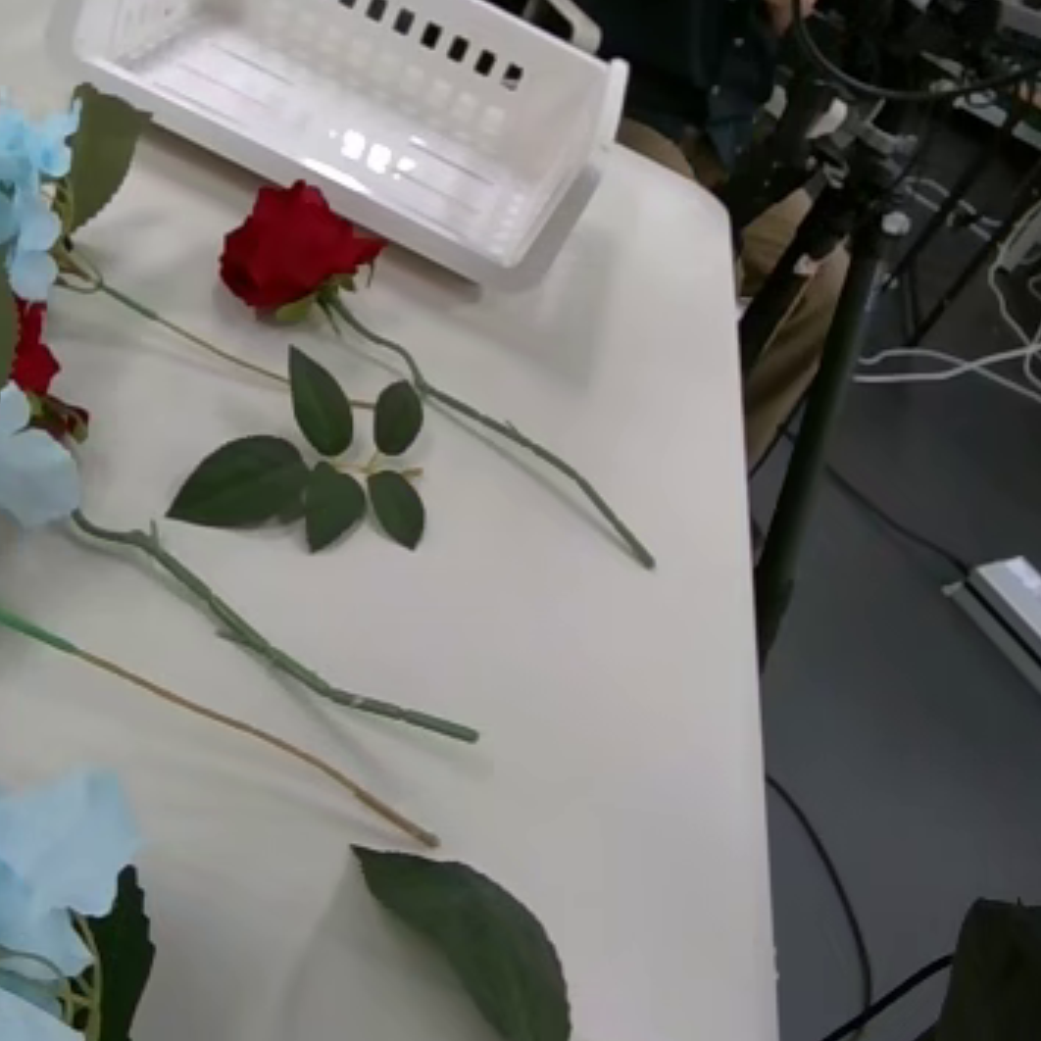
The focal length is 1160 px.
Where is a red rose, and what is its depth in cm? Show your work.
Position in the image: (286, 245)
Edges: (254, 306), (330, 209)
Size in the image = sqrt((330 - 254)^2 + (306 - 209)^2) = 123 px
Real size: about 7.2 cm
Depth = focal length * real size / size in the image = 1160 * 7.2 / 123 = 67.9 cm
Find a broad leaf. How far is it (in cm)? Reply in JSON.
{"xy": [492, 945], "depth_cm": 40.3}
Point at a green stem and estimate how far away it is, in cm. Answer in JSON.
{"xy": [151, 539], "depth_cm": 50.4}
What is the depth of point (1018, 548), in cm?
241.9
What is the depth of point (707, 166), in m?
1.43
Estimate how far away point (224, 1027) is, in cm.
36.3
